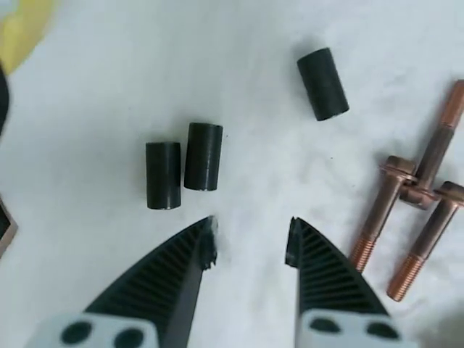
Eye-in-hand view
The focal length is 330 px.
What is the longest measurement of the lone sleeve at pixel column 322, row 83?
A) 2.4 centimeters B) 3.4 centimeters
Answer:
B
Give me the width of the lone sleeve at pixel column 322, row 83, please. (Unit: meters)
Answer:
0.017 meters.
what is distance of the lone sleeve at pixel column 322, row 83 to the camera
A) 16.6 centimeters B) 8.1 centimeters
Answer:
A
